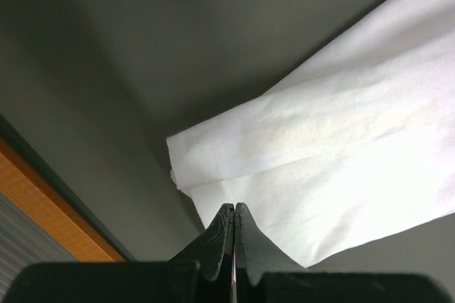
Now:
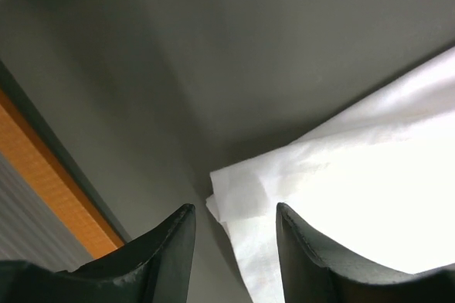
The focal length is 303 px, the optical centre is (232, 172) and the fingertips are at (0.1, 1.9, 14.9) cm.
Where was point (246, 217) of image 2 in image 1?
[207, 182]
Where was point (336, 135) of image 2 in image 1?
[299, 86]
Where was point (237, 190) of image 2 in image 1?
[195, 155]
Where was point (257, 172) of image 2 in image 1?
[216, 133]
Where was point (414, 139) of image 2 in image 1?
[381, 82]
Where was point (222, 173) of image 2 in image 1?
[178, 138]
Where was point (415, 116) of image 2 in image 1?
[381, 57]
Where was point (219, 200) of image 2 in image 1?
[175, 167]
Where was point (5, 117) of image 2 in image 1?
out of view
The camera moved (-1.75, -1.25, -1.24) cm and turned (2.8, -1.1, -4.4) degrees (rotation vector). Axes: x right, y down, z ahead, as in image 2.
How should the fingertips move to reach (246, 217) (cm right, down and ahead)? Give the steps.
Match in image 1: (207, 182)
Lens distortion: small
Corrected for the turn = (207, 182) rotated by (-2.8, 1.1, 4.4) degrees = (212, 195)
Disparity in x = 212 - 246 = -34 px
Pixels from centre = 212 - 232 = -20 px
Depth = (focal length × move right - pixels from centre × move ahead) / disparity = (303 × (-1.75) - (-20) × (-1.24)) / (-34) = (-530.25 - 24.8) / (-34) = -555.05 / (-34) = 16.3 cm
Right of the camera = (x - centre x) × depth / focal length = (246 - 232) × 16.3 / 303 = 0.8 cm
Down from the camera = (y - centre y) × depth / focal length = (217 - 172) × 16.3 / 303 = 2.4 cm
Offset = (right, down, depth) - fingertips = (0.8, 2.4, 16.3) - (0.1, 1.9, 14.9) = (0.7, 0.5, 1.4) cm
Between the fingers? maybe
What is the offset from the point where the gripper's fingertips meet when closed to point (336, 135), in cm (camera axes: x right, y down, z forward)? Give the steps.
Match in image 1: (299, 86)
Lens distortion: small
Corrected for the turn = (299, 86) rotated by (-2.8, 1.1, 4.4) degrees = (310, 107)
Disparity in y = 107 - 135 = -28 px
Pixels from centre = 107 - 172 = -65 px
Depth = (focal length × move down - pixels from centre × move ahead) / disparity = (303 × (-1.25) - (-65) × (-1.24)) / (-28) = (-378.75 - 80.6) / (-28) = -459.35 / (-28) = 16.4 cm
Right of the camera = (x - centre x) × depth / focal length = (336 - 232) × 16.4 / 303 = 5.6 cm
Down from the camera = (y - centre y) × depth / focal length = (135 - 172) × 16.4 / 303 = -2.0 cm
Offset = (right, down, depth) - fingertips = (5.6, -2.0, 16.4) - (0.1, 1.9, 14.9) = (5.5, -3.9, 1.5) cm
Between the fingers? no
